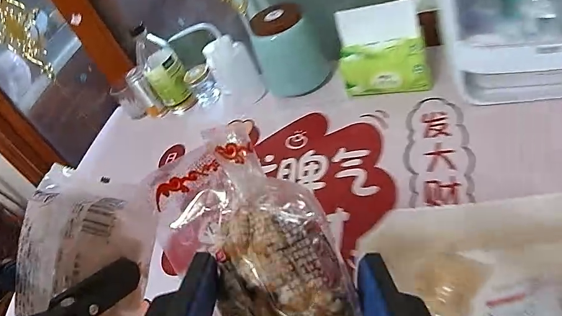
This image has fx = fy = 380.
**Left or right: which way does the teal canister travel to reach the green tissue box near 384,59 in this shot?**
right

**Can you confirm whether the teal canister is narrower than 5.9 inches? Return a boolean.**
true

